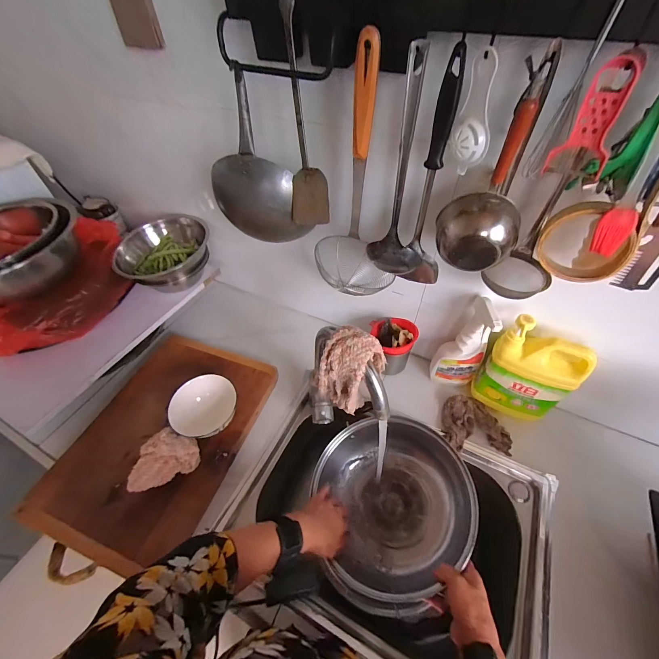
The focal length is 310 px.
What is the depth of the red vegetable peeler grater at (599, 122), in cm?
30.7
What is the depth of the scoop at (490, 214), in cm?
36.6
